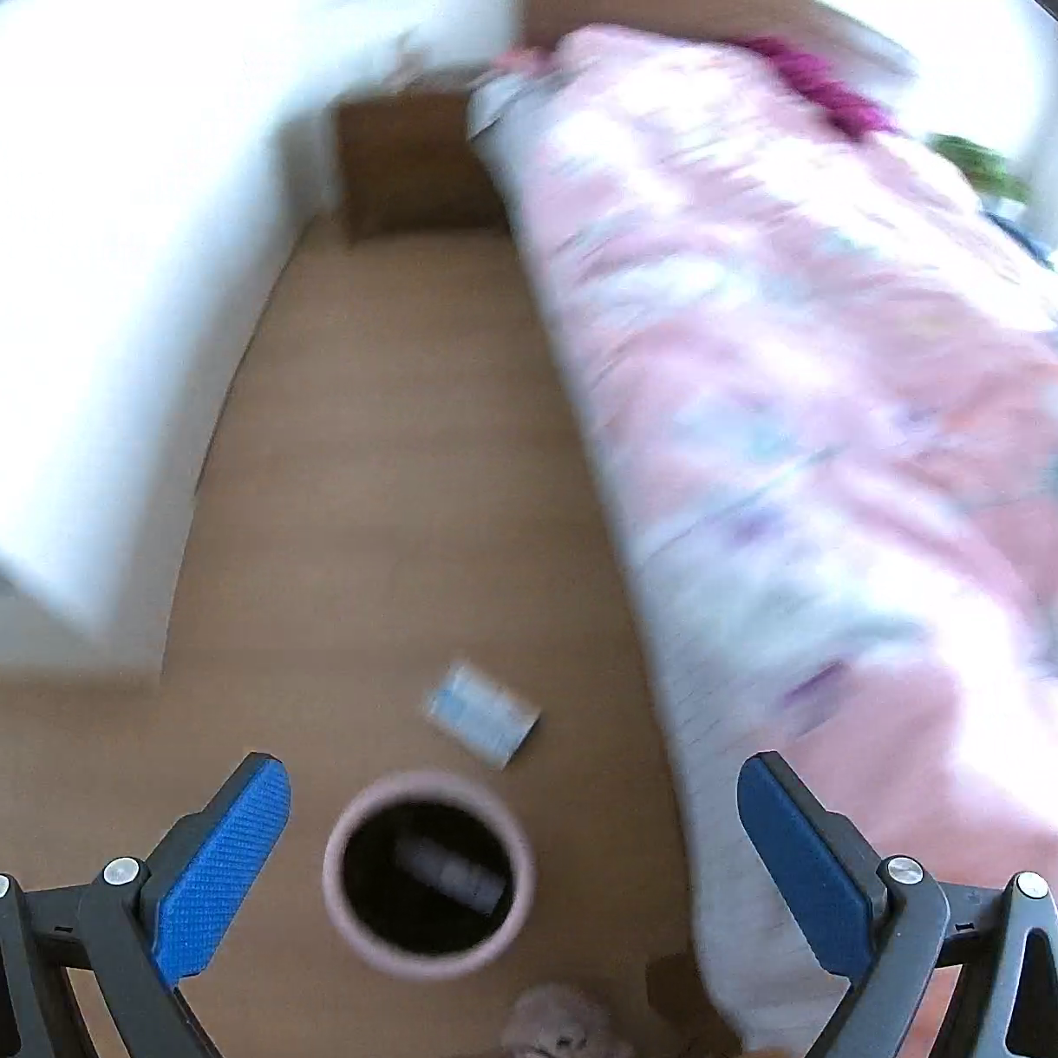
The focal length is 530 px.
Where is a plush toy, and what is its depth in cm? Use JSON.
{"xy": [564, 1046], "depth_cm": 44.7}
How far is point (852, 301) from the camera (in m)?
0.34
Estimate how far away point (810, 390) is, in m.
0.28
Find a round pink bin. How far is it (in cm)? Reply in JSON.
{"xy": [343, 899], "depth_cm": 38.5}
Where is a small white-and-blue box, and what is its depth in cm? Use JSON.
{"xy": [482, 713], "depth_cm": 67.6}
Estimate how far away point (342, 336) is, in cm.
104.7
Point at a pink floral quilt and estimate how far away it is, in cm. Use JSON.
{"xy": [897, 448], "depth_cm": 26.5}
